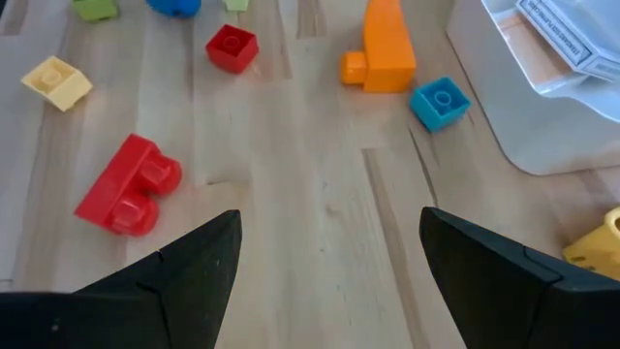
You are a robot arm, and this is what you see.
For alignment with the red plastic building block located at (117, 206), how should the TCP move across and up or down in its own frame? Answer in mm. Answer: You'd move 131 mm to the left and 34 mm down.
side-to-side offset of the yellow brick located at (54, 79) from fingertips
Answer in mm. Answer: Estimate: 215 mm to the left.
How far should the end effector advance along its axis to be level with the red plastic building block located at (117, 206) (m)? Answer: About 0.082 m.
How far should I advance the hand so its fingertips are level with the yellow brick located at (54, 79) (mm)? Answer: 165 mm in the pointing direction.
